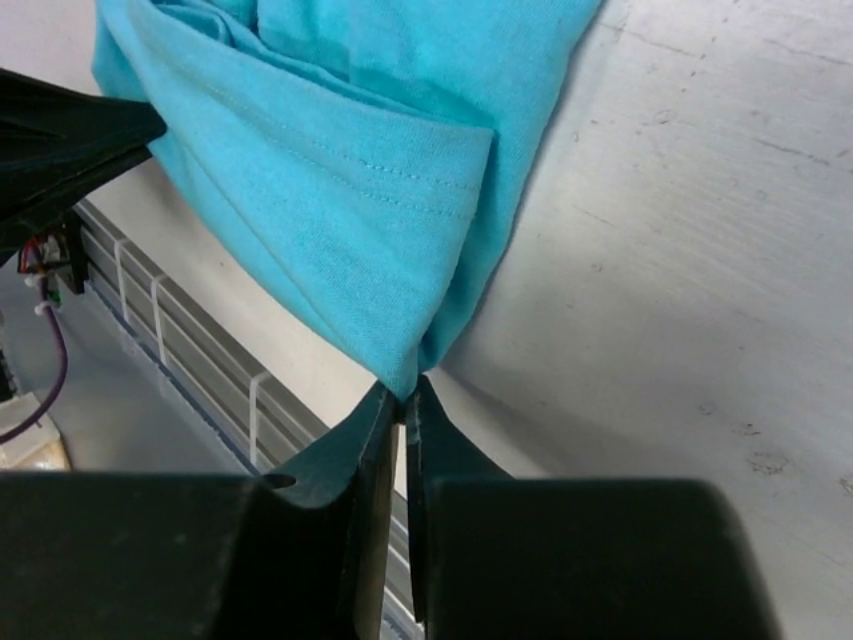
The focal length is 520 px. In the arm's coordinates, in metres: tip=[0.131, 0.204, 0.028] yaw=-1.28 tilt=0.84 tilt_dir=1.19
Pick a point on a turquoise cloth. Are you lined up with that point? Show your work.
Turquoise cloth: pixel (351, 140)
Where the gripper would land if it went straight down: (444, 364)
Error right in the picture ≈ -0.010 m
Error up in the picture ≈ 0.067 m
Picture right, in the arm's axes = (cos(yaw), sin(yaw)) = (cos(-1.28), sin(-1.28)) = (0.287, -0.958)
Picture up, in the arm's axes = (-sin(yaw), cos(yaw)) = (0.958, 0.287)
Move = error right × picture right + error up × picture up = -0.010 × (0.287, -0.958) + 0.067 × (0.958, 0.287) = (0.061, 0.029) m
Goal = tip + move = (0.131, 0.204) + (0.061, 0.029) = (0.192, 0.233) m
Distance to move = √(0.061² + 0.029²) = 0.068 m
Lined up (within 0.02 m)? 0.068 ≥ 0.02, so no
